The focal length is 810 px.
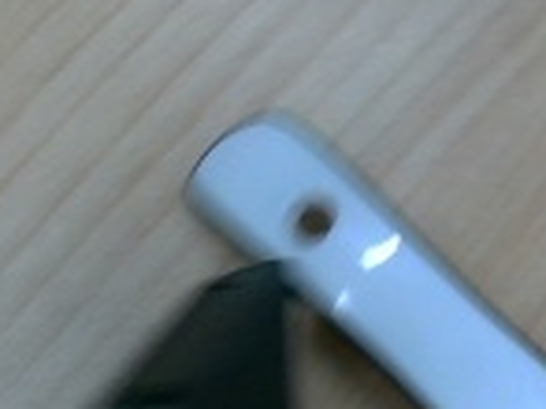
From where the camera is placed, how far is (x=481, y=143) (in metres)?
0.115

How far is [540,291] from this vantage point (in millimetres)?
106

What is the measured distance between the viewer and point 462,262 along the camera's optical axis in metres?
0.109

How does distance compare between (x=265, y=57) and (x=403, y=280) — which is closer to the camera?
(x=403, y=280)

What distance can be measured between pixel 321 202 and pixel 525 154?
0.101ft

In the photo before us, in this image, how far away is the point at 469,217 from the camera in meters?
0.111

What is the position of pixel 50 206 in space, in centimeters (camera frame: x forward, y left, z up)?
(12.0, 3.0, -0.1)

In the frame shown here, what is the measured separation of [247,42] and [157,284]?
3.8 cm

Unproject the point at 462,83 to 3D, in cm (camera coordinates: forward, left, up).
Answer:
(11.9, -2.8, 1.8)

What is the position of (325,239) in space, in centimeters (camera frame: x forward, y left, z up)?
(10.7, -0.7, -0.5)

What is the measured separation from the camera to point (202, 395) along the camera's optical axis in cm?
6.9

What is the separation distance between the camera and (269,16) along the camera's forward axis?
12.6 centimetres

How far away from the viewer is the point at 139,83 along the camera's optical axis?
125 millimetres

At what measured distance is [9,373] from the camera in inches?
4.42

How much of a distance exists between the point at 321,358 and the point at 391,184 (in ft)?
0.088

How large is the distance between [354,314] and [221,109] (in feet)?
0.123

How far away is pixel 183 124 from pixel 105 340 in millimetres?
32

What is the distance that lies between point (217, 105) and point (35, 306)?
37mm

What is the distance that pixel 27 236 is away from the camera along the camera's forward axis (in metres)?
0.119
